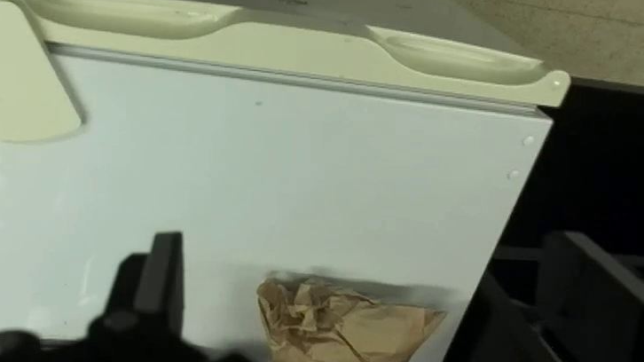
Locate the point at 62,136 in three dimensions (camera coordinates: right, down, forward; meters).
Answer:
(-0.211, -0.037, 0.510)

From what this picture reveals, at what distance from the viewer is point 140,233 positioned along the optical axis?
0.57 m

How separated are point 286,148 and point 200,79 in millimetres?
97

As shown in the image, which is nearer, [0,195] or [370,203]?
[0,195]

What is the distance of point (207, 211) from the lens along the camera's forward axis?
571 mm

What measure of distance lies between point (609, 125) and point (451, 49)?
3.949 feet

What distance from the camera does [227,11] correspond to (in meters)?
0.52

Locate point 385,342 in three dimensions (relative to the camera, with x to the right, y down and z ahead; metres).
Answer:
(0.055, 0.143, 0.586)

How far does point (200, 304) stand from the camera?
615 millimetres

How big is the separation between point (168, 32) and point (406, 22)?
0.22 meters

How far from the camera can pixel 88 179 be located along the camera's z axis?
533mm

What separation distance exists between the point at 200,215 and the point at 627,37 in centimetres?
147.6

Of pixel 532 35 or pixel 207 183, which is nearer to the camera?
pixel 207 183

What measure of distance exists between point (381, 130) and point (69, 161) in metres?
0.27

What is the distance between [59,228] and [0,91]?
0.436 feet

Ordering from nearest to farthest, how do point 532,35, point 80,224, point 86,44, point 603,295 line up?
1. point 603,295
2. point 86,44
3. point 80,224
4. point 532,35

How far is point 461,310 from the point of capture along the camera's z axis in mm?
683

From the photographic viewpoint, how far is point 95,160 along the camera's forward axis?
0.53 meters

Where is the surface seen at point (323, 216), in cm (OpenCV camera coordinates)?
(0.0, 3.3, 59.7)

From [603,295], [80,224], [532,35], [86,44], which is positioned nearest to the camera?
[603,295]

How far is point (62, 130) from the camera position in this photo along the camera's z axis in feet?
1.66

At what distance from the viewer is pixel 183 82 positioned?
0.51 meters

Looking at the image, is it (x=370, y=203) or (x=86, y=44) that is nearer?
(x=86, y=44)
